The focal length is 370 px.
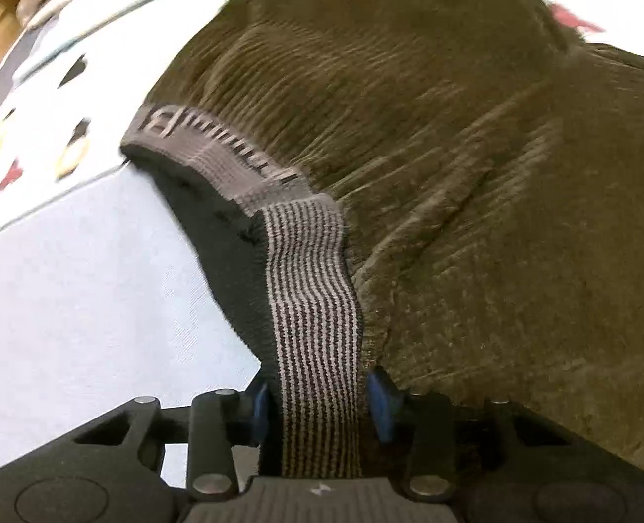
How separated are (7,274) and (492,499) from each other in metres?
0.38

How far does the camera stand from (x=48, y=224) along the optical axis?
25.2 centimetres

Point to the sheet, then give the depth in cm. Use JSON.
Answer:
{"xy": [60, 293], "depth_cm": 22.3}

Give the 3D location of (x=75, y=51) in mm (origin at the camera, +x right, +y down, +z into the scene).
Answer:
(-350, -309, 377)

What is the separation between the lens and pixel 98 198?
9.65 inches

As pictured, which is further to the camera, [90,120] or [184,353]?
[90,120]

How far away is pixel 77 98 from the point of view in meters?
0.32

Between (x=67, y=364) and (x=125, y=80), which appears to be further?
(x=125, y=80)

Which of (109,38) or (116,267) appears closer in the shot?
(116,267)

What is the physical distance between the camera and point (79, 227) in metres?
0.24

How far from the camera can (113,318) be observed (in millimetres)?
206

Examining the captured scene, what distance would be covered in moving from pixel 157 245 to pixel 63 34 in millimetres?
540

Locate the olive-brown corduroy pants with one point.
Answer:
(482, 165)

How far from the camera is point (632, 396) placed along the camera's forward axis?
12.8 cm

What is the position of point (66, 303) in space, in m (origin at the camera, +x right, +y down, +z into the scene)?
(-0.184, 0.027, 0.219)

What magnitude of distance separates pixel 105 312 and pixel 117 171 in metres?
0.11

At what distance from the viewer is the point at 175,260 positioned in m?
0.21

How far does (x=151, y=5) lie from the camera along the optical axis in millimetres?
368

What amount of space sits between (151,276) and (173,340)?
0.148 feet
